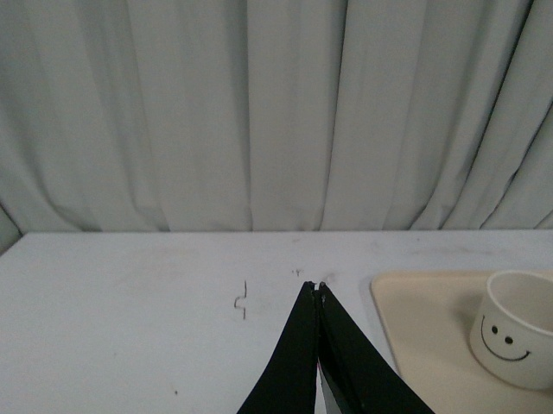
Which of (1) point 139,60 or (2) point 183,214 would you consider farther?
(2) point 183,214

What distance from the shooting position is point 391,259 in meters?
0.540

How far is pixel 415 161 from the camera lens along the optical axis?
1.719 feet

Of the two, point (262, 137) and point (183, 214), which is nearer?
point (262, 137)

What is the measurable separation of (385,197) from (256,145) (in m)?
0.224

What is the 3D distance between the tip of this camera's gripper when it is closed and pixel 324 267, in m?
0.430

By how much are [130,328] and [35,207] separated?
0.308 m

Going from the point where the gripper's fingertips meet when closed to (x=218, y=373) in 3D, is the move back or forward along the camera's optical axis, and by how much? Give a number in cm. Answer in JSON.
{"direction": "forward", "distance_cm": 26.5}

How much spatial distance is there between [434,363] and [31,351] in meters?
0.455

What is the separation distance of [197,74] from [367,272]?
0.363 metres

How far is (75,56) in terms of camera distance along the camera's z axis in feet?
1.393

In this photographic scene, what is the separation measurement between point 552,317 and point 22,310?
64.4 cm

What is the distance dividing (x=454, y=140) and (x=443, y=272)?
0.631ft

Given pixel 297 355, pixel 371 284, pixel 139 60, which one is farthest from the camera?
pixel 371 284

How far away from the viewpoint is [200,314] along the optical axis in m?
0.441

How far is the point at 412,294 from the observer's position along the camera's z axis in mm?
468

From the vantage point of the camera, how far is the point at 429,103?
1.555ft

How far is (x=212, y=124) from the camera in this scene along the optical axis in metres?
0.478

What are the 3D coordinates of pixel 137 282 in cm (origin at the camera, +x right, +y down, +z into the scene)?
(-19.9, 10.2, 49.5)

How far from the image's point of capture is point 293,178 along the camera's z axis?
0.524 metres

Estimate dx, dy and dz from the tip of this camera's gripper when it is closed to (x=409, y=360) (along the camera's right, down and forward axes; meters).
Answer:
(0.138, 0.142, 0.276)

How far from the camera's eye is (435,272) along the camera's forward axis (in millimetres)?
500

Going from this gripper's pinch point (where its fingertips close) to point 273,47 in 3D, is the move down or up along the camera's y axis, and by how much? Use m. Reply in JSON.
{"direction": "up", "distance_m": 0.223}

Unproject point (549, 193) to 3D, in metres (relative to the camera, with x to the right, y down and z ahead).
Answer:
(0.447, -0.030, 0.559)

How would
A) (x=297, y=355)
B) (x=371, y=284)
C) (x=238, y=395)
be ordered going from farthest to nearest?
(x=371, y=284) > (x=238, y=395) > (x=297, y=355)

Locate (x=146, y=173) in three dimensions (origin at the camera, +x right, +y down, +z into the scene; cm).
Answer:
(-20.0, -5.9, 53.0)

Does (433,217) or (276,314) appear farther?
(433,217)
